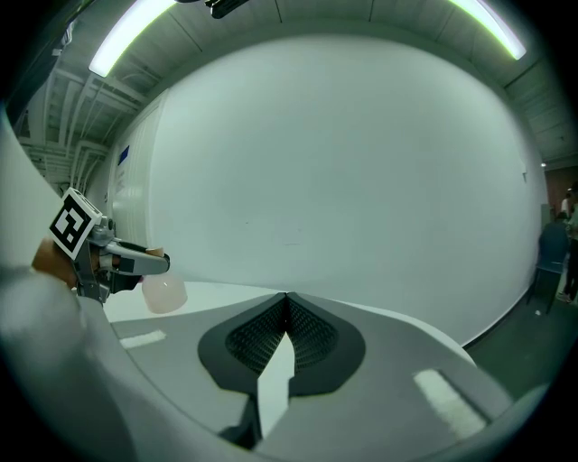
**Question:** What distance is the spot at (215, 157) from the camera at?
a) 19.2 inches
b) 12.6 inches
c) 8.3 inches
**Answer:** a)

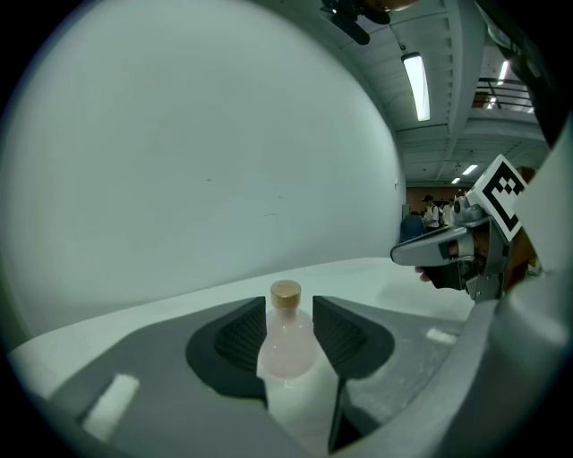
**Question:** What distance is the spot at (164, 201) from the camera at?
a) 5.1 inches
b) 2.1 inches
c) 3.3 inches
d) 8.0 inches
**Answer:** d)

